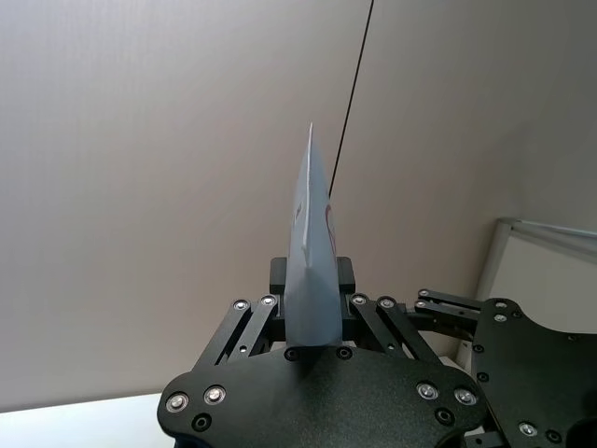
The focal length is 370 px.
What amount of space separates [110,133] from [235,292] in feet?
0.94

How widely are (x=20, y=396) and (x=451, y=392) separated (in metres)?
0.59

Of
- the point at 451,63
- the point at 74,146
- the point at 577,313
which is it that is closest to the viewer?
the point at 74,146

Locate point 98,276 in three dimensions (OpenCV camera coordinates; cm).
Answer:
(-26.6, 6.9, 48.7)

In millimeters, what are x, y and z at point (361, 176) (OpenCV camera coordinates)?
(109, -83, 627)

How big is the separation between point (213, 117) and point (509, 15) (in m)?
0.57

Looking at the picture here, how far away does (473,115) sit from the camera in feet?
2.27

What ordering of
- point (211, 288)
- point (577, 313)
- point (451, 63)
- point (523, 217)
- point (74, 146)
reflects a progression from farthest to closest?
1. point (523, 217)
2. point (577, 313)
3. point (451, 63)
4. point (211, 288)
5. point (74, 146)

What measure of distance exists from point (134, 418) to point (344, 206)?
45.7 centimetres

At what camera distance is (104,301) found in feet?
1.64

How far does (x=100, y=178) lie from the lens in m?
0.45

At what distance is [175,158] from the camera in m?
0.48

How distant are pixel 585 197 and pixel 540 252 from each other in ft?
1.03

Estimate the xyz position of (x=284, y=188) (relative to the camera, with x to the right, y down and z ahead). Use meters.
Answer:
(-0.021, -0.057, 0.568)

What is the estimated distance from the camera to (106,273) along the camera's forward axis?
0.49 m

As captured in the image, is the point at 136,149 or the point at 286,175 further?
the point at 286,175

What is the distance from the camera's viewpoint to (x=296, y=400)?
0.339ft

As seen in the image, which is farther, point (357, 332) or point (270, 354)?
point (357, 332)

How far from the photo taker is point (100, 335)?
50.9cm

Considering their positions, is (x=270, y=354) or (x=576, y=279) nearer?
(x=270, y=354)

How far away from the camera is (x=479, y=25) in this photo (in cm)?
62.9

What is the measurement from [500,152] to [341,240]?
40.0 centimetres

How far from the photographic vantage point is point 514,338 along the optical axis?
0.16m
